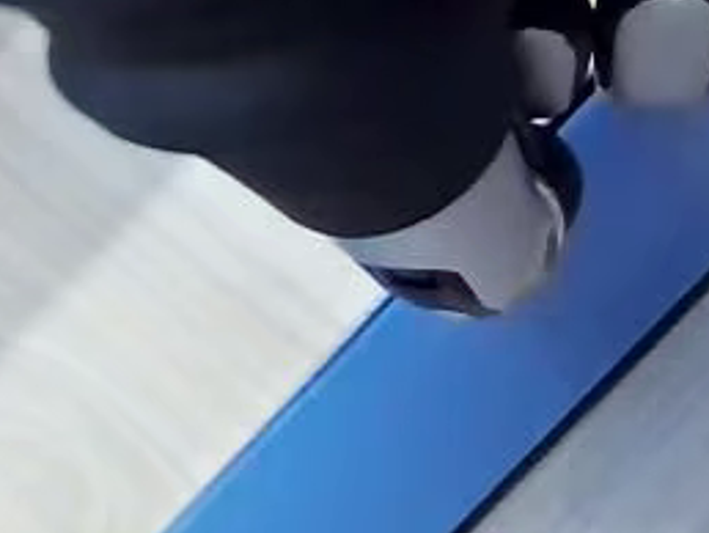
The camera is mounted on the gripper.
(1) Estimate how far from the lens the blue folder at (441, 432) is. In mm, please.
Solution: 177
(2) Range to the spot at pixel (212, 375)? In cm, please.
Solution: 40.4
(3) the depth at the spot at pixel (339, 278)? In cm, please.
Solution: 39.0
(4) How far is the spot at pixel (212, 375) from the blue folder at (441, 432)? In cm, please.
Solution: 24.1
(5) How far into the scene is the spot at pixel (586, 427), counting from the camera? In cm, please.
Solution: 15.8
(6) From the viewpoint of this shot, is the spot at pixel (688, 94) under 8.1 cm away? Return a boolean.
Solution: False
